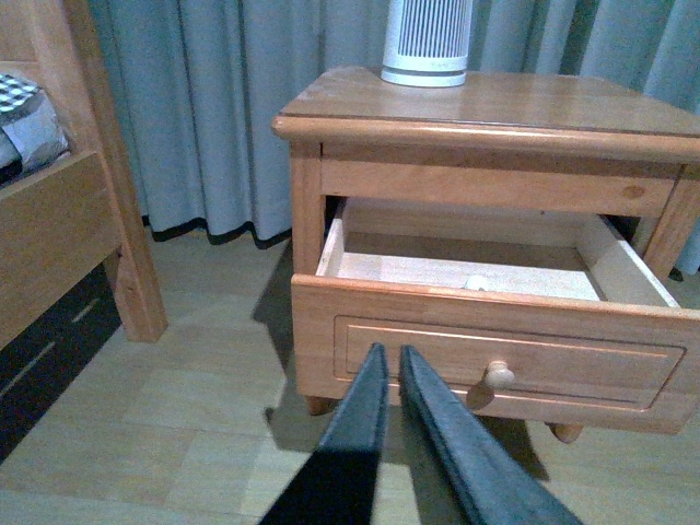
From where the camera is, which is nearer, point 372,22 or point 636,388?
point 636,388

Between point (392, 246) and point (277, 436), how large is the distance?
0.341 meters

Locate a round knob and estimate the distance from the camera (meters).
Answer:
(500, 374), 0.380 meters

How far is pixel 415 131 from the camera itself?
1.467 feet

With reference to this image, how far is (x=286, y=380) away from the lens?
76.9 cm

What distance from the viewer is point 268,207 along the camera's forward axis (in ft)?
3.758

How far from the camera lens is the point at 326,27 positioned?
89.2cm

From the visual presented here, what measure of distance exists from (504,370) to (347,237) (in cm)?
33.0

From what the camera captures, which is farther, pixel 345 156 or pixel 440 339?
pixel 345 156

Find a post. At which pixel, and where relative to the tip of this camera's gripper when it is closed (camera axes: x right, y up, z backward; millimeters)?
[133,263], offset (-379, 31, -644)

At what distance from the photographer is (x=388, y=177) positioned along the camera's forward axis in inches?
19.24

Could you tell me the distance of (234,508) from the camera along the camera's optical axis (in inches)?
22.54

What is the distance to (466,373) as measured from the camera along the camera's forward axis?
40.5 centimetres

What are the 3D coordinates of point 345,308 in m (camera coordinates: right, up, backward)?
(-0.004, -0.035, -0.381)

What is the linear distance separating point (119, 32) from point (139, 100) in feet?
0.457

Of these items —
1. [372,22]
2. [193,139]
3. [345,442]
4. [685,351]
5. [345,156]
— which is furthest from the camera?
[193,139]

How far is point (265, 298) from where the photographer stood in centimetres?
97.9

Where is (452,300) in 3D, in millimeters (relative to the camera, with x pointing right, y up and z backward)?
(85, -26, -363)

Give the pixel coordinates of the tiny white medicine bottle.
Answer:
(476,283)

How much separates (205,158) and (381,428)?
3.680 feet
